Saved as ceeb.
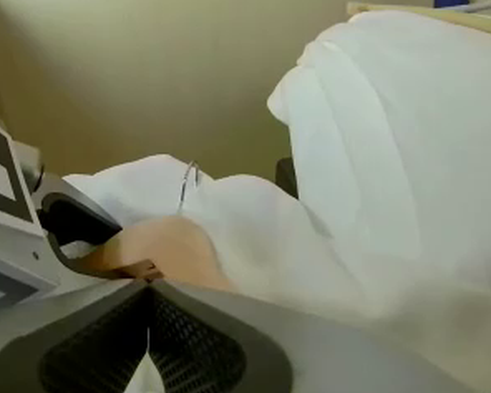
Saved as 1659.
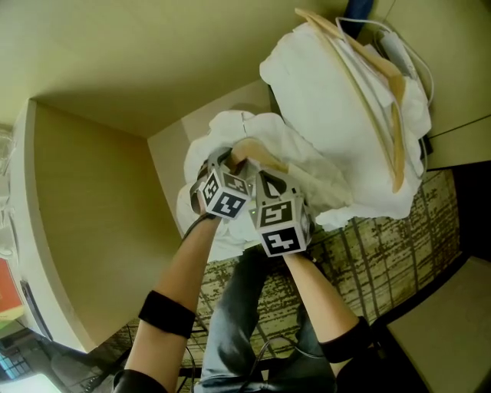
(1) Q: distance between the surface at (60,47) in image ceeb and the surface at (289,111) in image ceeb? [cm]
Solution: 38.2 cm.
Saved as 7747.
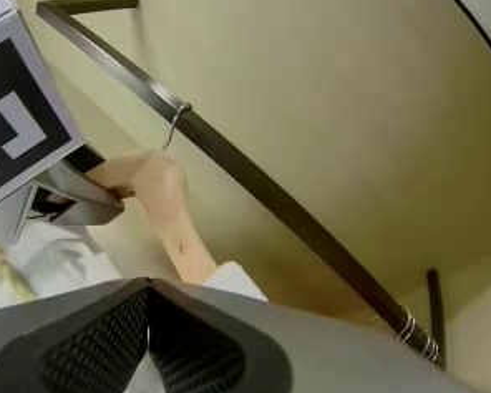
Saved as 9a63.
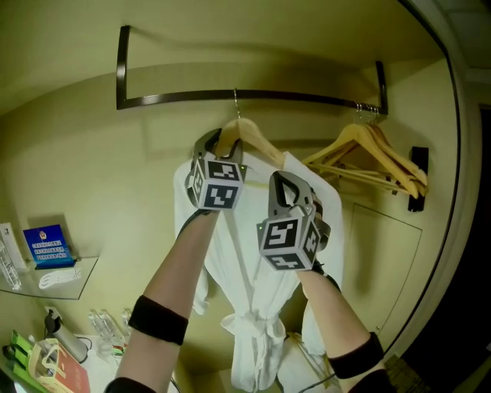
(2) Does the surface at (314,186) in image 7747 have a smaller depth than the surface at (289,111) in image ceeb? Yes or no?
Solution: No.
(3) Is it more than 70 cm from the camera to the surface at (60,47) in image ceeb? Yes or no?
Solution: No.
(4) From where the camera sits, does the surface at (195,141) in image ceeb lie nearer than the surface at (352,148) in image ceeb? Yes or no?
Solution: No.
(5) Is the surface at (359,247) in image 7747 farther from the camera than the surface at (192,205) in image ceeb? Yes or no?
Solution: Yes.
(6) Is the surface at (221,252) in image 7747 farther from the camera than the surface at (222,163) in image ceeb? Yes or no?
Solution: Yes.
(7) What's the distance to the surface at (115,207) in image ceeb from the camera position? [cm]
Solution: 19.6 cm.
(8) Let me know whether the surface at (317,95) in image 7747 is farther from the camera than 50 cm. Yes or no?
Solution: No.
